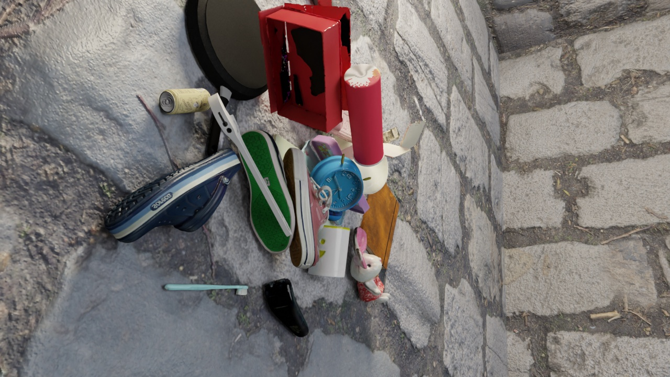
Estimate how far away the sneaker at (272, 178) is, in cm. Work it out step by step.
Edges: (258, 129), (276, 253)
Actual size across the line of sight ≈ 23.7 cm
Size in the image = √((276 − 258)² + (253 − 129)²) = 125 px
Focal length ≈ 480 px
Depth = focal length × actual size / size in the image = 480 × 23.7 / 125 = 91.0 cm
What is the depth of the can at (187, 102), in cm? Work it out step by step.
Edges: (159, 98), (210, 95)
Actual size across the line of sight ≈ 8.3 cm
Size in the image = √((210 − 159)² + (98 − 95)²) = 51 px
Depth = focal length × actual size / size in the image = 480 × 8.3 / 51 = 78.1 cm
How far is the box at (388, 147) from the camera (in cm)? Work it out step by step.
Edges: (337, 142), (425, 124)
Actual size across the line of sight ≈ 21.0 cm
Size in the image = √((425 − 337)² + (142 − 124)²) = 90 px
Depth = focal length × actual size / size in the image = 480 × 21.0 / 90 = 112.0 cm
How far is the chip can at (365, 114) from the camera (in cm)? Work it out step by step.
Edges: (362, 63), (366, 165)
Actual size across the line of sight ≈ 20.3 cm
Size in the image = √((366 − 362)² + (165 − 63)²) = 102 px
Depth = focal length × actual size / size in the image = 480 × 20.3 / 102 = 95.5 cm
